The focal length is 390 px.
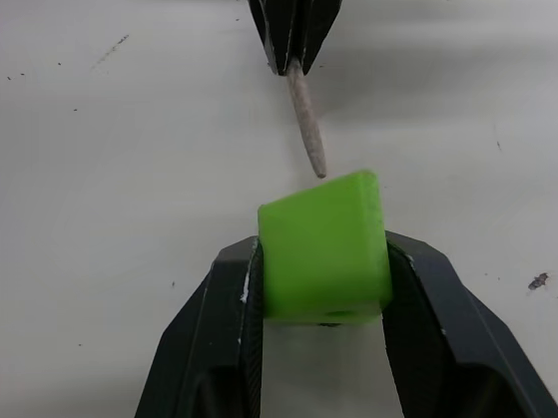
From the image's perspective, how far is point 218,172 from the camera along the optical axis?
0.110 m

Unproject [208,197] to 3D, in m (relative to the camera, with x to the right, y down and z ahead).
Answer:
(-0.019, -0.003, 0.107)

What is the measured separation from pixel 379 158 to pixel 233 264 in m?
0.058

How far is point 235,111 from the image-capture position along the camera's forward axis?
0.118m

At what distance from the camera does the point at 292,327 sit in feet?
0.303

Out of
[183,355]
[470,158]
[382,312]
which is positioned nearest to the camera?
[183,355]

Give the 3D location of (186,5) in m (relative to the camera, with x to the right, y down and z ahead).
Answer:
(-0.033, -0.072, 0.138)

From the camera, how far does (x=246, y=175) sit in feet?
0.359

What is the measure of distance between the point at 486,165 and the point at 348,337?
66 millimetres

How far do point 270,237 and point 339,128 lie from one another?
4.5 centimetres

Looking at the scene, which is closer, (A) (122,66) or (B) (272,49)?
(B) (272,49)

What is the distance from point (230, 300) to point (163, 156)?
0.059 m

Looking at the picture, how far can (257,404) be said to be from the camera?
69mm

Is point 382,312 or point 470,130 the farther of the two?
point 470,130

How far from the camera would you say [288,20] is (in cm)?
9.6

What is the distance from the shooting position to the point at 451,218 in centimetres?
10.6

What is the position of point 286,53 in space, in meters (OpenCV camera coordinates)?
(0.002, -0.040, 0.101)

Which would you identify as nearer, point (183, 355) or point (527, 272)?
point (183, 355)

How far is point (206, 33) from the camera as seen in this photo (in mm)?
132

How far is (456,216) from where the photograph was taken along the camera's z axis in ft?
0.348

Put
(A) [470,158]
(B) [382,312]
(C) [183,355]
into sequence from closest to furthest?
(C) [183,355] → (B) [382,312] → (A) [470,158]

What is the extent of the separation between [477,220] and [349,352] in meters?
0.051

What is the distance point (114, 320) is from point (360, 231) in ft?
0.200
